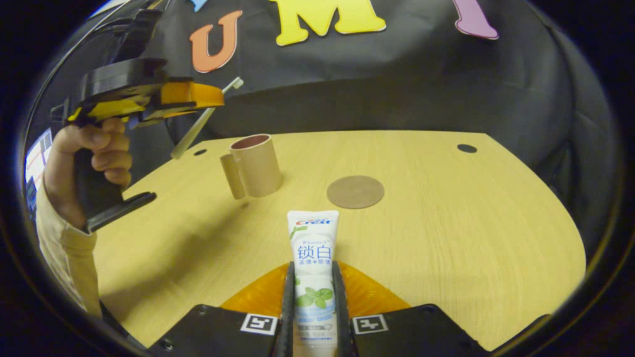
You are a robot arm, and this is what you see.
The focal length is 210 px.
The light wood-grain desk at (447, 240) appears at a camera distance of 7.8 in.
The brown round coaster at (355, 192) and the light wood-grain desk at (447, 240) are 6.6 in apart.
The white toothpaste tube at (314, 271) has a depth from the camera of 4.9 in.
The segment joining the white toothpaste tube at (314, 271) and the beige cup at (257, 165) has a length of 9.3 in.
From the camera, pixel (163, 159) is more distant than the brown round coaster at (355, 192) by 21.5 in.
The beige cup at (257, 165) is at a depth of 12.5 in.
